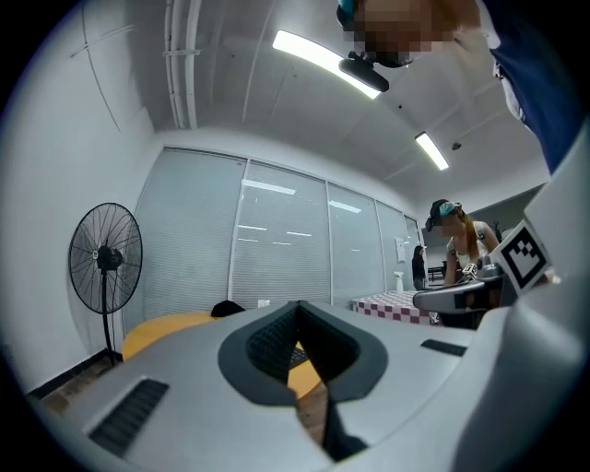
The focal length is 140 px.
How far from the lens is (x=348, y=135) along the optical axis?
2.200 meters

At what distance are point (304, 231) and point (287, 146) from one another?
51.09 inches

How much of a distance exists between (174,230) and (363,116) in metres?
3.090

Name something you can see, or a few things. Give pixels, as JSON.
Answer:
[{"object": "standing fan", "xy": [105, 262]}, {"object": "table", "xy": [170, 325]}]

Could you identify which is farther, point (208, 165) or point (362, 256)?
point (362, 256)

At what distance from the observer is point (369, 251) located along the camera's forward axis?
77.27 inches

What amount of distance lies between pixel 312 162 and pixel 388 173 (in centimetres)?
225.2

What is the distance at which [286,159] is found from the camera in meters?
1.737

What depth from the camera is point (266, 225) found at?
4.668 feet

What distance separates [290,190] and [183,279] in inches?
57.78

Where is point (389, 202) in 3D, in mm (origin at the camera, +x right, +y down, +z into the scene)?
(1961, -697, 2576)

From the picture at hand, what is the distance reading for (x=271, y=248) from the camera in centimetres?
138.4

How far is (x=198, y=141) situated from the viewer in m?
1.293

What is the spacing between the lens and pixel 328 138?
2.277 metres

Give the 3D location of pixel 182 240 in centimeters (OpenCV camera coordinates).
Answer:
(-103.1, 4.4, 105.7)

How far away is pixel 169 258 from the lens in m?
0.970

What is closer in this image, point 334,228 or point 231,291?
point 231,291
